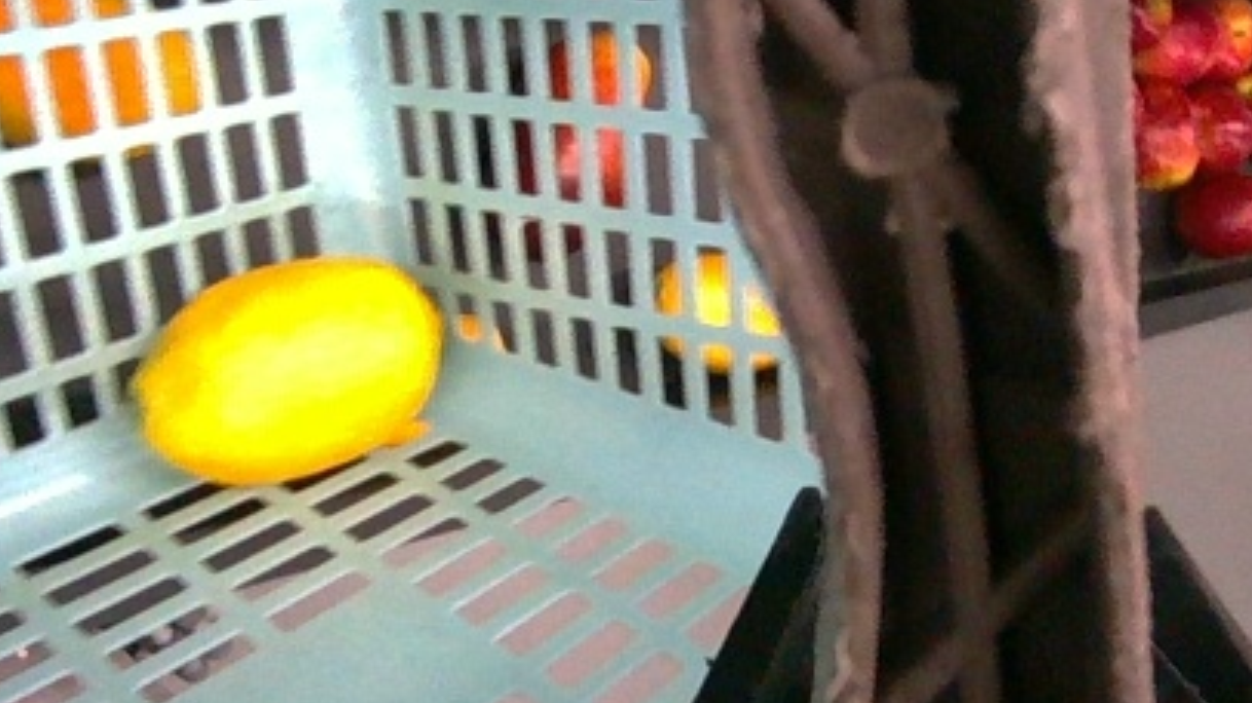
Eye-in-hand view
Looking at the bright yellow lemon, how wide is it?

Approx. 5.4 centimetres

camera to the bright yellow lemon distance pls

Approx. 31.0 centimetres

